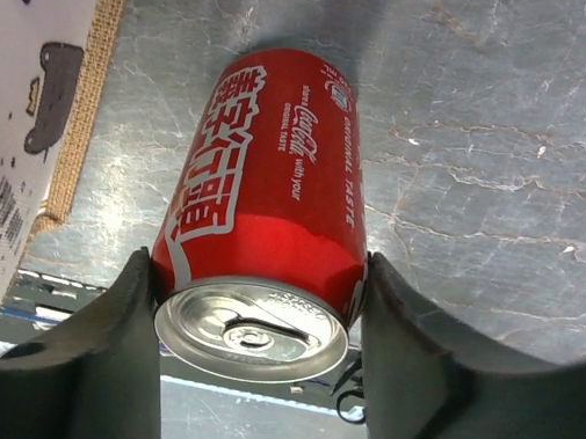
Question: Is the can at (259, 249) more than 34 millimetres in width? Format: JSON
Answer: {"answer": true}

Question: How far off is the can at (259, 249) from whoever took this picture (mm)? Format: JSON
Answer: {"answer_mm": 114}

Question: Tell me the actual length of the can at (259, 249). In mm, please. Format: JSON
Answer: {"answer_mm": 120}

